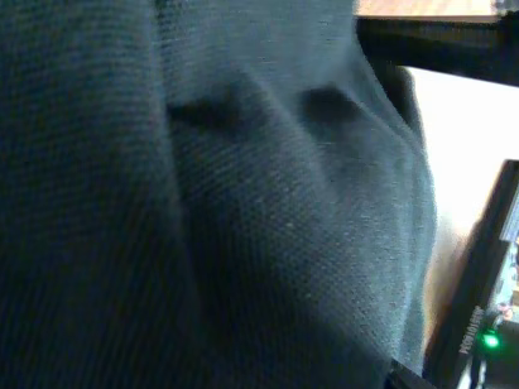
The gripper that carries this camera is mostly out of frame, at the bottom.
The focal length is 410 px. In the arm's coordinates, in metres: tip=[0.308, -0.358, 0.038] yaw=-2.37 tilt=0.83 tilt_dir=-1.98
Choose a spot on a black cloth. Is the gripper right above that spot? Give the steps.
Black cloth: at (130, 206)
Going straight down, the gripper lands at: (228, 372)
Error right in the image ≈ -0.026 m
Error up in the image ≈ 0.041 m
Image right, in the arm's axes = (cos(yaw), sin(yaw)) = (cos(-2.37), sin(-2.37)) = (-0.717, -0.697)
Image up, in the arm's axes = (-sin(yaw), cos(yaw)) = (0.697, -0.717)
Move = error right * image right + error up * image up = -0.026 * (-0.717, -0.697) + 0.041 * (0.697, -0.717) = (0.047, -0.011) m
New position = tip + move = (0.308, -0.358) + (0.047, -0.011) = (0.355, -0.369) m
Length of the move = sqrt(0.047^2 + (-0.011)^2) = 0.048 m
Lined up (within 0.02 m)? 0.048 >= 0.02, so no
